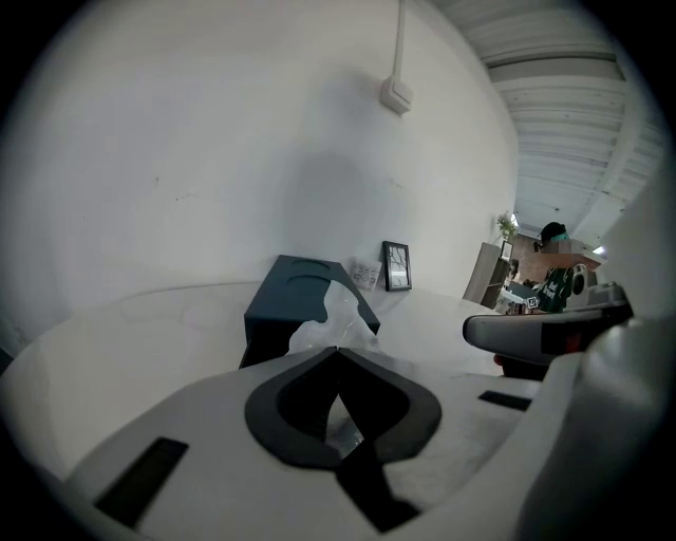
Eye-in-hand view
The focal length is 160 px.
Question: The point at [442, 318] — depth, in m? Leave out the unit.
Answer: 0.377

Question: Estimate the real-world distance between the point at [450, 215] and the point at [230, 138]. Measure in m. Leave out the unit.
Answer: 0.791

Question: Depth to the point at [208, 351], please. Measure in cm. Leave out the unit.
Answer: 15.9

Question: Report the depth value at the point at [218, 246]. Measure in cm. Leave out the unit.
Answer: 28.8

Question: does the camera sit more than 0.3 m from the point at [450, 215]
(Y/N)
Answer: Y

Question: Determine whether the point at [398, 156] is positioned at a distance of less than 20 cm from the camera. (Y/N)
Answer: N

